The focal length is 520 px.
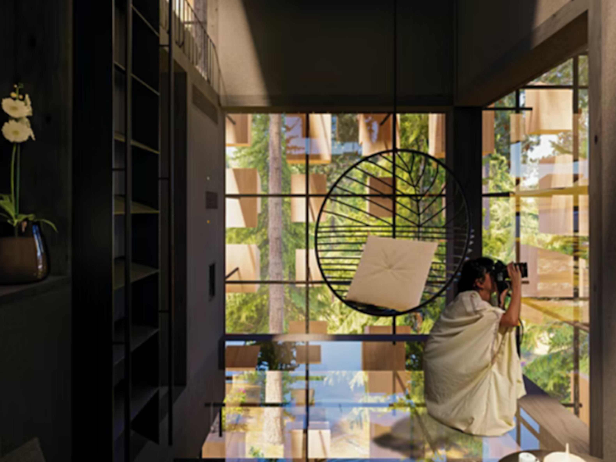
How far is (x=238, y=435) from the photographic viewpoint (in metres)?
3.42

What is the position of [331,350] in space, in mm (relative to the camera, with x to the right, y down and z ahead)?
(236, 1228, 5334)

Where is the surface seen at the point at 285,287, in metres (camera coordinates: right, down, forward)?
(-0.26, 0.66, 6.05)

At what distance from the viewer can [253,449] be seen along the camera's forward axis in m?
3.25

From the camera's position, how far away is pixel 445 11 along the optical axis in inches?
207

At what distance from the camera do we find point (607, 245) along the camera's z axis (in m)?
2.27

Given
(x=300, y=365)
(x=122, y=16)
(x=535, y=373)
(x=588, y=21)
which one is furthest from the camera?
(x=535, y=373)

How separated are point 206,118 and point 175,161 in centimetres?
93

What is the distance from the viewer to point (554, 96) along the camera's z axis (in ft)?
17.8

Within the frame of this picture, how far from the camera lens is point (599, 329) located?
91.0 inches

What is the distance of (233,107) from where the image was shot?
5.38 m

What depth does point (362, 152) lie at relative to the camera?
5.84m

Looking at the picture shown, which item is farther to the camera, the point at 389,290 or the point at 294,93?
the point at 294,93

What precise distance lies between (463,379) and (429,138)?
2.99m

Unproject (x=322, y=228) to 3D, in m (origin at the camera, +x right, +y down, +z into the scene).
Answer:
(0.17, -0.03, 5.93)

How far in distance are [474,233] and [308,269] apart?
1.78 meters

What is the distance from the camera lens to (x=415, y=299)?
3.18 m

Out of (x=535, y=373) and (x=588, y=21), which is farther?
(x=535, y=373)

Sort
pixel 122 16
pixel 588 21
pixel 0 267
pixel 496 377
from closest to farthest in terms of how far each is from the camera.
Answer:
1. pixel 0 267
2. pixel 588 21
3. pixel 122 16
4. pixel 496 377

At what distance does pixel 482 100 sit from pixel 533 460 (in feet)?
13.7

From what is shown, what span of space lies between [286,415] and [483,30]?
344cm

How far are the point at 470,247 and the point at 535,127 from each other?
1595 mm
